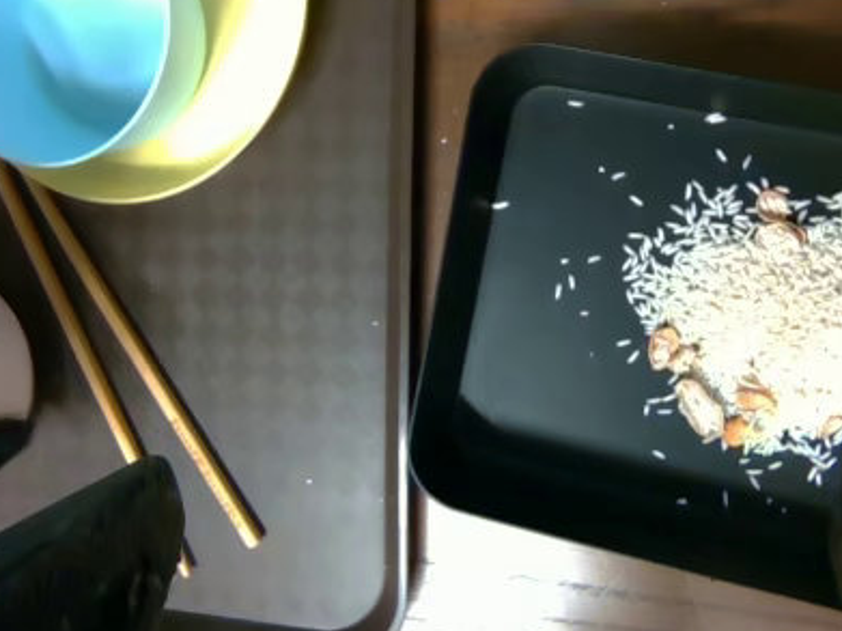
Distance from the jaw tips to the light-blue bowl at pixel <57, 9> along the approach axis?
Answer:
273 mm more.
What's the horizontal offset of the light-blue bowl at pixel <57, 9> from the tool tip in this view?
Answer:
It comes to 209 mm to the left.
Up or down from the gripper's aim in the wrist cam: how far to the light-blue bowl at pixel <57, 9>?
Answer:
Around 46 mm up, I think.
